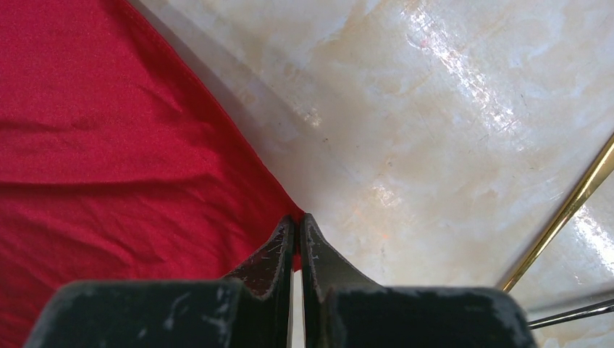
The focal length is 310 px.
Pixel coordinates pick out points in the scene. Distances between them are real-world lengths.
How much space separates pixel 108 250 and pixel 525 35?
0.888 feet

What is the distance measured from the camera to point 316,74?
157mm

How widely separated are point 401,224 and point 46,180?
8.86 inches

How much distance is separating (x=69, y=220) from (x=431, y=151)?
9.26 inches

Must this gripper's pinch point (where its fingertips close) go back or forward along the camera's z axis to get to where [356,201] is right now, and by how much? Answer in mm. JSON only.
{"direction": "forward", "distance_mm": 31}

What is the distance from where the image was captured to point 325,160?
0.17 m

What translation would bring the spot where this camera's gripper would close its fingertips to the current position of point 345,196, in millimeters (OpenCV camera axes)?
(26, -9, 31)

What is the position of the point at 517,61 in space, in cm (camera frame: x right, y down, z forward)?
(9.5, -5.1, 13.9)

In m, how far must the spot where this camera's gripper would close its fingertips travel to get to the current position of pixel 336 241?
0.05

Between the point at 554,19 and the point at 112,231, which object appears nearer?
the point at 554,19

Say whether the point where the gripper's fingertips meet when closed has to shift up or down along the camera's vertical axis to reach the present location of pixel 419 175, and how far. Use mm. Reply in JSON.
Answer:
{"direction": "up", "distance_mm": 21}

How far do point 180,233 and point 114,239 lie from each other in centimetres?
5.0

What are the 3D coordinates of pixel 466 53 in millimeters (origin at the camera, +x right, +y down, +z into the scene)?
(73, -56, 142)

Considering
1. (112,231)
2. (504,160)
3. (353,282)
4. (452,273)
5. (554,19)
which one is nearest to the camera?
(353,282)

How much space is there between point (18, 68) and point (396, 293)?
0.24m

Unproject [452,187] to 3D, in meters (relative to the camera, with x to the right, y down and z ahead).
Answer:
(0.078, 0.006, 0.167)

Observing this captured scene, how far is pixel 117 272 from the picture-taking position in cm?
22.4

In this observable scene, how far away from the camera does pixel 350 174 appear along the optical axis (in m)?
0.17

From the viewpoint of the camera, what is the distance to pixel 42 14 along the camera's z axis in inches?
6.48

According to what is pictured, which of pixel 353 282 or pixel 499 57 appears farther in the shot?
pixel 499 57

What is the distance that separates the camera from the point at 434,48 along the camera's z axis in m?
0.14

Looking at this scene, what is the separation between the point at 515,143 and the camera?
15.3 cm

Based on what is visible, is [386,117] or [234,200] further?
[234,200]

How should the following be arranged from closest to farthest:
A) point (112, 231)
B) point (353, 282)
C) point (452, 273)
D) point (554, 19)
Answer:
point (353, 282), point (554, 19), point (452, 273), point (112, 231)

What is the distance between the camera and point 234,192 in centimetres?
18.6

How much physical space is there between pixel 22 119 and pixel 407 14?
22.5cm

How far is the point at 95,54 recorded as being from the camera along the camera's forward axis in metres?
0.17
